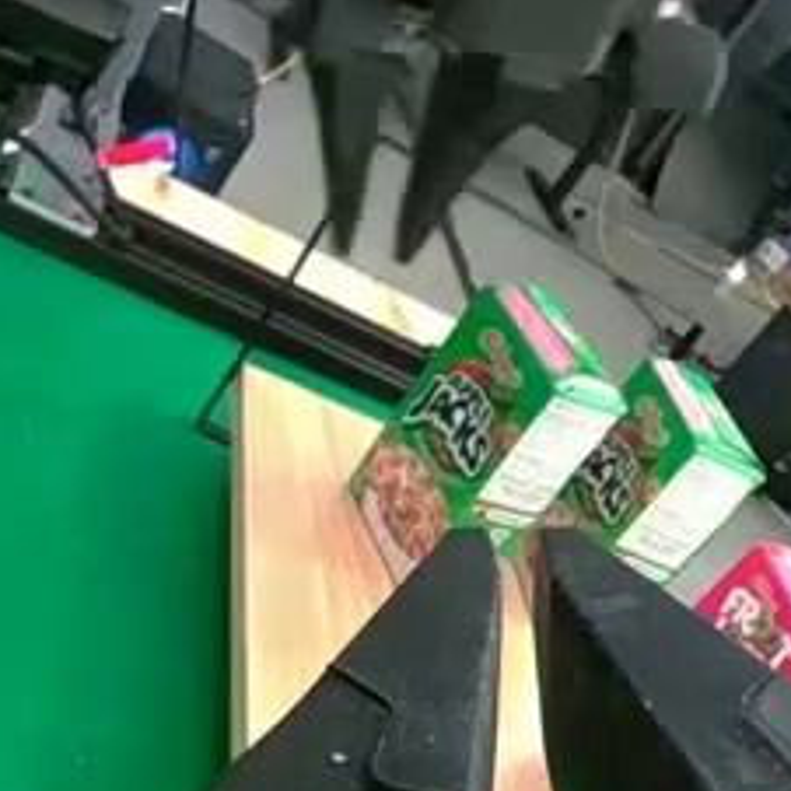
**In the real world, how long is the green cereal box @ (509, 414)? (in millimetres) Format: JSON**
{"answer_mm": 134}

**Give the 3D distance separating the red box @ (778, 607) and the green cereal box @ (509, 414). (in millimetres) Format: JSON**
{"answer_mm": 130}

